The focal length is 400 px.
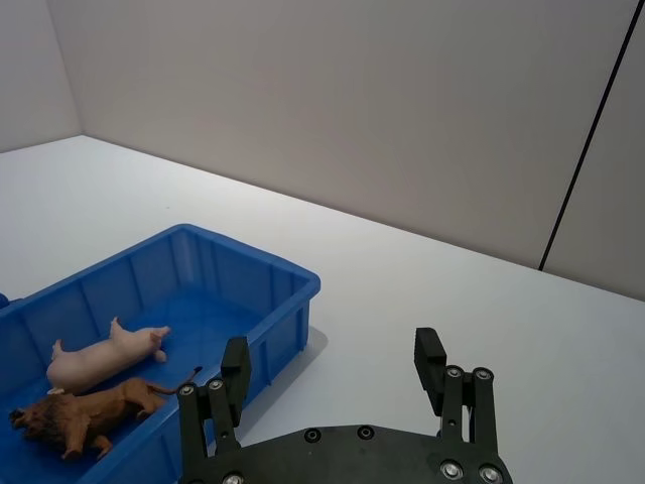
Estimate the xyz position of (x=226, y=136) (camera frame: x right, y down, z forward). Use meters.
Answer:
(-0.160, -0.180, 0.674)

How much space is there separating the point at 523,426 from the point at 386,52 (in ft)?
1.367

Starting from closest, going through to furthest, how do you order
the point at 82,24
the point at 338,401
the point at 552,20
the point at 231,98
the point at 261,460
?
the point at 261,460, the point at 338,401, the point at 552,20, the point at 231,98, the point at 82,24

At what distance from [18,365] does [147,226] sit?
0.899 feet

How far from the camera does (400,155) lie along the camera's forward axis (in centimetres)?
52.4

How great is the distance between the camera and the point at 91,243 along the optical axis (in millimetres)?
512

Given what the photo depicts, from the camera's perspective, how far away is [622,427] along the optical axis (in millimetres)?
301

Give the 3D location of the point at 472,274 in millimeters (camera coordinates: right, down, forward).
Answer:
(181, 38, 473)

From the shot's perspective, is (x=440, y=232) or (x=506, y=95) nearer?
(x=506, y=95)

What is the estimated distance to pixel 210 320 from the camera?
0.390 meters

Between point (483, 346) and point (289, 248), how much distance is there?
10.03 inches

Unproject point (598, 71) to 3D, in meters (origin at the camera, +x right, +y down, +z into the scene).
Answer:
(0.266, -0.165, 0.377)

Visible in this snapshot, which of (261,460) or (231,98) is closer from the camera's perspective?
(261,460)

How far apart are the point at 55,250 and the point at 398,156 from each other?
0.455 meters

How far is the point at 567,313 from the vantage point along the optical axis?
0.416m

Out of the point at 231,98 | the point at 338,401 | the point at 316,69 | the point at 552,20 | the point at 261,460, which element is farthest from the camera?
the point at 231,98

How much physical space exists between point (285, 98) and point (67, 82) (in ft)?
1.863

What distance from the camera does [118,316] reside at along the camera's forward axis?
36.7cm

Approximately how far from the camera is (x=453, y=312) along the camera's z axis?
1.358 ft

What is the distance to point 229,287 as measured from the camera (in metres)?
0.405

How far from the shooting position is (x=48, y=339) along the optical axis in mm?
318

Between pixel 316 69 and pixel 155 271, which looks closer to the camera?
pixel 155 271

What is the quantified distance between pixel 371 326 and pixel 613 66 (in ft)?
1.103
